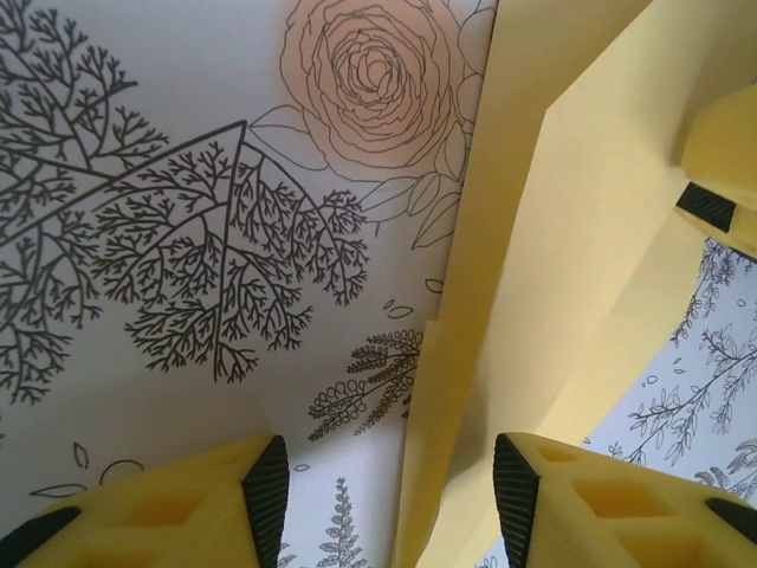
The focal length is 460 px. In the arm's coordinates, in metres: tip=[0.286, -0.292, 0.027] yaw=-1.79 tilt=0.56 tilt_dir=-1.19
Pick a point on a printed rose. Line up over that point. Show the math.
Printed rose: at (371, 71)
Where the gripper would land: (367, 430)
Offset right in the picture ≈ 0.002 m
Offset up in the picture ≈ 0.075 m
Picture right, in the arm's axes = (cos(yaw), sin(yaw)) = (cos(-1.79), sin(-1.79)) = (-0.217, -0.976)
Picture up, in the arm's axes = (-sin(yaw), cos(yaw)) = (0.976, -0.217)
Move = offset right * picture right + offset up * picture up = 0.002 * (-0.217, -0.976) + 0.075 * (0.976, -0.217) = (0.073, -0.018) m
New position = tip + move = (0.286, -0.292) + (0.073, -0.018) = (0.359, -0.310) m
Distance to move = sqrt(0.073^2 + (-0.018)^2) = 0.075 m
Lined up before the move (within 0.02 m)? 0.075 >= 0.02, so no
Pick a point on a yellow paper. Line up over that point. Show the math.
Yellow paper: at (595, 230)
Where the gripper would land: (367, 430)
Offset right in the picture ≈ 0.046 m
Offset up in the picture ≈ 0.044 m
Picture right, in the arm's axes = (cos(yaw), sin(yaw)) = (cos(-1.79), sin(-1.79)) = (-0.217, -0.976)
Picture up, in the arm's axes = (-sin(yaw), cos(yaw)) = (0.976, -0.217)
Move = offset right * picture right + offset up * picture up = 0.046 * (-0.217, -0.976) + 0.044 * (0.976, -0.217) = (0.033, -0.054) m
New position = tip + move = (0.286, -0.292) + (0.033, -0.054) = (0.319, -0.346) m
Distance to move = sqrt(0.033^2 + (-0.054)^2) = 0.063 m
Lined up before the move (within 0.02 m)? 0.063 >= 0.02, so no
